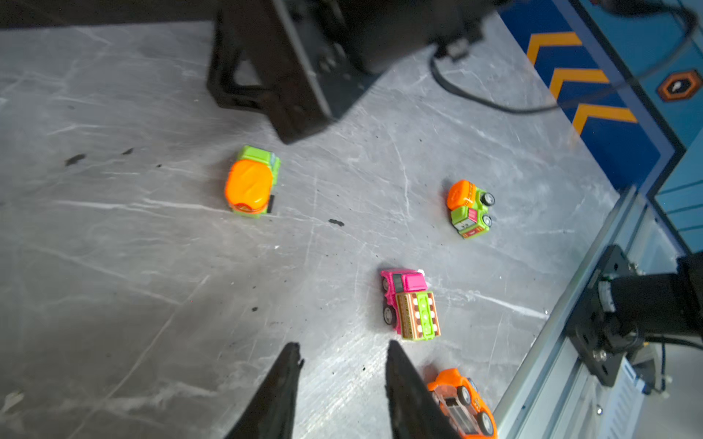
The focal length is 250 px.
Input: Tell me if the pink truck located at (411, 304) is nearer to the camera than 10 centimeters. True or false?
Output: False.
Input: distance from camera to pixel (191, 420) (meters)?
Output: 0.135 meters.
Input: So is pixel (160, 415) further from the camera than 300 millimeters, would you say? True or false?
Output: False.
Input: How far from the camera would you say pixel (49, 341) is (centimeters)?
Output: I'd say 12.3 centimeters.
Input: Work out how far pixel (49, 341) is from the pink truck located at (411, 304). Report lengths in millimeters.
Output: I get 201 millimeters.
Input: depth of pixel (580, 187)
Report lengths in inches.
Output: 15.3 inches.
